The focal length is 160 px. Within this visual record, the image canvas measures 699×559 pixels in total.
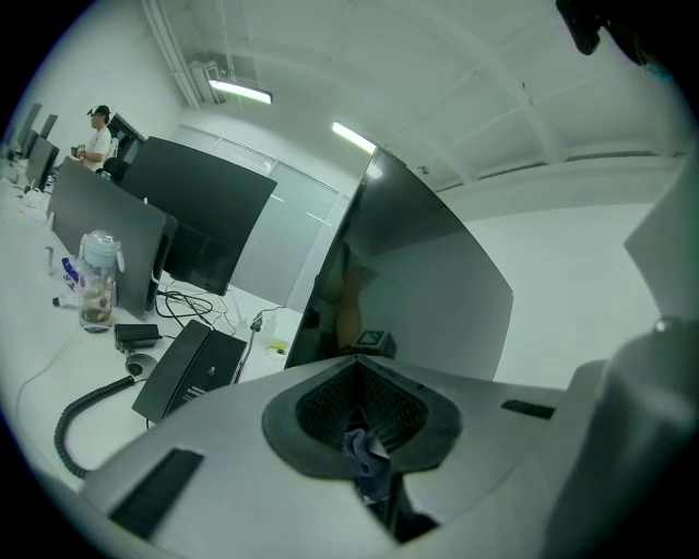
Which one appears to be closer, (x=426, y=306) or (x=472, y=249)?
(x=426, y=306)

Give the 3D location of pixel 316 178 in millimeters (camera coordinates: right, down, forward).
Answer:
(-613, -1619, 2488)

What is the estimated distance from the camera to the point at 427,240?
0.22 meters

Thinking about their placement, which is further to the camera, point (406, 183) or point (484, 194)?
point (484, 194)

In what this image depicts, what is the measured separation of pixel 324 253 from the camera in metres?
2.66

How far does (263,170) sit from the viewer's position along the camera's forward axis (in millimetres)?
2216

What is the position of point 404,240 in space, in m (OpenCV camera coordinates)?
(0.065, -0.044, 0.201)

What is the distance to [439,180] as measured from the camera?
302.5 cm

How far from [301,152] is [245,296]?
8.993 feet

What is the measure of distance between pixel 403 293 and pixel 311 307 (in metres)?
0.11

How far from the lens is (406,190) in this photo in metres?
0.20

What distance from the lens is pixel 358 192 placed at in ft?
0.56

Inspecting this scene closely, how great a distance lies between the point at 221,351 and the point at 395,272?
1.022ft

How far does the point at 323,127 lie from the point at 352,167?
0.97 meters

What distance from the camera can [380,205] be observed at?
0.18 meters

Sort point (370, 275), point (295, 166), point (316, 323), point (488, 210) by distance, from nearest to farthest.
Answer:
point (316, 323)
point (370, 275)
point (488, 210)
point (295, 166)

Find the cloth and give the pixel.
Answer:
(363, 451)

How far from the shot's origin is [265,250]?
236.7 cm
